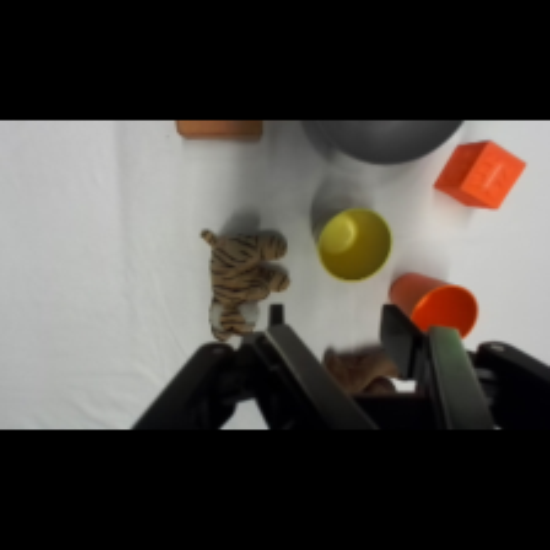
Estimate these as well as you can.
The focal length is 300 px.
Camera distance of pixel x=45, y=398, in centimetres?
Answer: 43.6 centimetres
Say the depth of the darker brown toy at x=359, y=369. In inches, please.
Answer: 16.6 inches
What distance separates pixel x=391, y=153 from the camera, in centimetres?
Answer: 33.7 centimetres
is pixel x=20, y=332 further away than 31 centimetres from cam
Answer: yes
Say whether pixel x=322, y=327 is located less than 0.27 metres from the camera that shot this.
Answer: no
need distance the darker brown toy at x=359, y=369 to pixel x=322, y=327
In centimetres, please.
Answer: 7.7 centimetres
